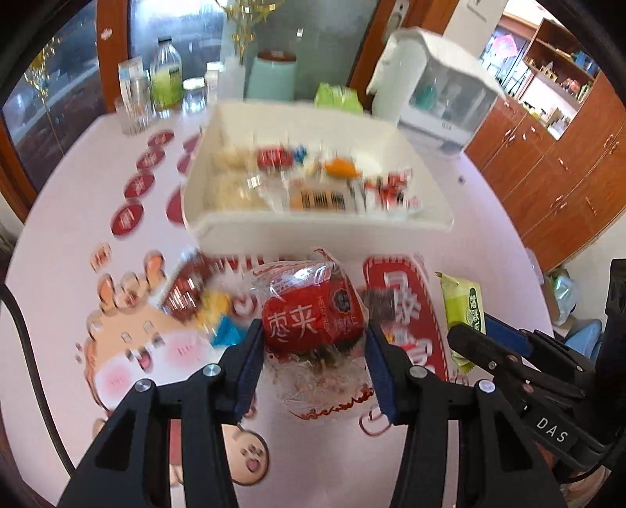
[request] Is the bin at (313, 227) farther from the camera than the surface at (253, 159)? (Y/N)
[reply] N
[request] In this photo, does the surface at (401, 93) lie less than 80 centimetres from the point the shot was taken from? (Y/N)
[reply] Y
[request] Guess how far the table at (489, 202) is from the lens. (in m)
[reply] 0.501 metres
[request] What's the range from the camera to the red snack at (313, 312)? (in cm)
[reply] 10.6 centimetres
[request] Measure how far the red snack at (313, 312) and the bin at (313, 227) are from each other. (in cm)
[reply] 13.6 centimetres
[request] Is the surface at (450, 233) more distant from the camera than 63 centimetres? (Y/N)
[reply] N
